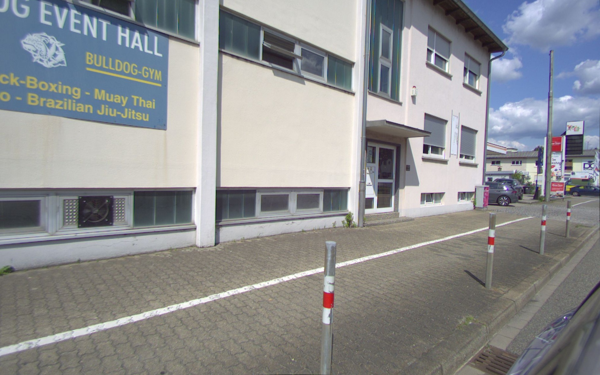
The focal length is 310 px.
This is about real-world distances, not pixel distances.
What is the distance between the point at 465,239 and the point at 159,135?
6.78m

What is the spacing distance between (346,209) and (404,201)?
290 cm

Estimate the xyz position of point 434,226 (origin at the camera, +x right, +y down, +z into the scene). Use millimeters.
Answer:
(3986, 1163, 8913)

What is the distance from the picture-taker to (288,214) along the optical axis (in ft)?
22.8

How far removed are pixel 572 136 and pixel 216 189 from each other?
38313 mm

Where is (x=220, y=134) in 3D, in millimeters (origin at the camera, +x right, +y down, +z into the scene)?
(-1398, -890, 5772)

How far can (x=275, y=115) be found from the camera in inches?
258

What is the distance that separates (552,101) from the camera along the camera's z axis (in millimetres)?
23057

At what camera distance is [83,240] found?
174 inches

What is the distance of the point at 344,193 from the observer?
27.3 feet

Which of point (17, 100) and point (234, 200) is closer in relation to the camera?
point (17, 100)

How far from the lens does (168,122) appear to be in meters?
5.12

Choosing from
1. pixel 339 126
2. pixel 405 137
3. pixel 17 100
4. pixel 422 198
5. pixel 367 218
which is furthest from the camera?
pixel 422 198

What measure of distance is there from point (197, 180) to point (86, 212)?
1701 mm

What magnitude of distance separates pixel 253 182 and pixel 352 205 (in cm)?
316

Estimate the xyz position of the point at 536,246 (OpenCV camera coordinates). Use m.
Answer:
(5.22, 1.30, 6.72)

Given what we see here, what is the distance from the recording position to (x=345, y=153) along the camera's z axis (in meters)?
8.14

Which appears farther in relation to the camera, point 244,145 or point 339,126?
point 339,126

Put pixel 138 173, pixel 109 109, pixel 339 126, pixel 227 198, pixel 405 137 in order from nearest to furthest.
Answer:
pixel 109 109
pixel 138 173
pixel 227 198
pixel 339 126
pixel 405 137

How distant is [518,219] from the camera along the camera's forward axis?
11396mm

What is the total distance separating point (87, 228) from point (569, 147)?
132ft

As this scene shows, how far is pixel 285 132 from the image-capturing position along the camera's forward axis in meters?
6.77

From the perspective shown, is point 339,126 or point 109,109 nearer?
point 109,109
